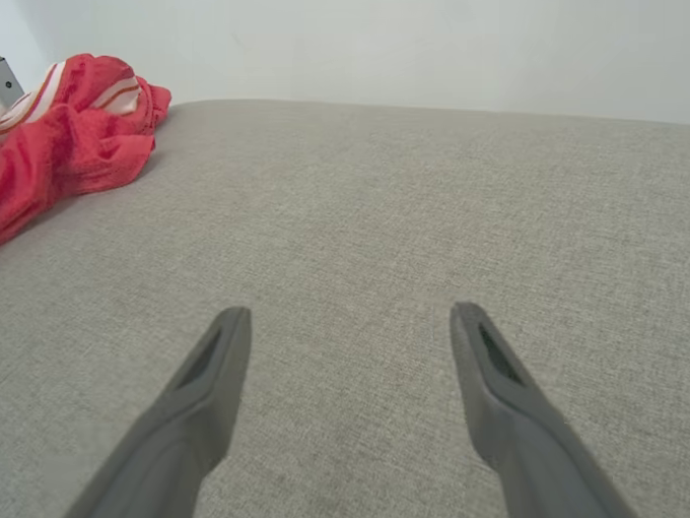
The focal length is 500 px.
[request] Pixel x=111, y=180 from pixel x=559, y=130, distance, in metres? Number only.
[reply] 0.306
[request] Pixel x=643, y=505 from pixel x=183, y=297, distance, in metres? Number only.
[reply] 0.203
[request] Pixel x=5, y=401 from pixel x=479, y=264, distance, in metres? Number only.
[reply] 0.219
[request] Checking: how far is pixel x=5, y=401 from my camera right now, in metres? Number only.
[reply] 0.222
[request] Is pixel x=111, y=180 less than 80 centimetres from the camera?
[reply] yep
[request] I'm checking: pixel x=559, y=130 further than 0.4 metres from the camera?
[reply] nope
